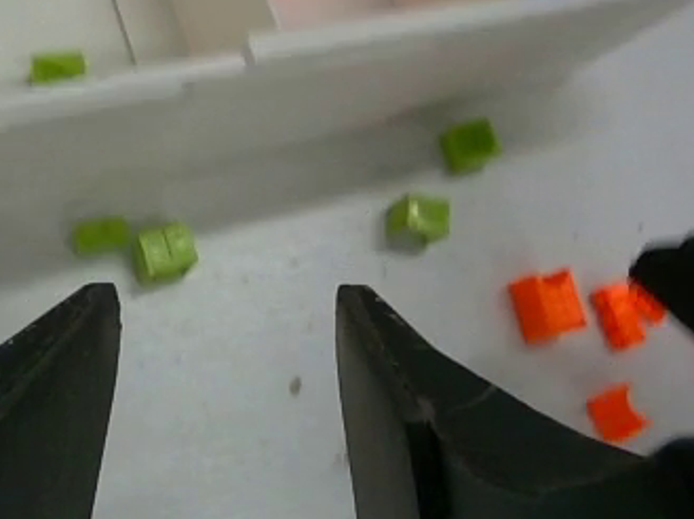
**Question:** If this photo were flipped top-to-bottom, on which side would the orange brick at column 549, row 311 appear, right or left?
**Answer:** right

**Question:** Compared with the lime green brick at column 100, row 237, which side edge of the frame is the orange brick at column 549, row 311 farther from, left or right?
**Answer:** left

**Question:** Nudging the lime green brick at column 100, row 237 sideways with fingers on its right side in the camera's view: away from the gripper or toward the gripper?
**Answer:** away from the gripper

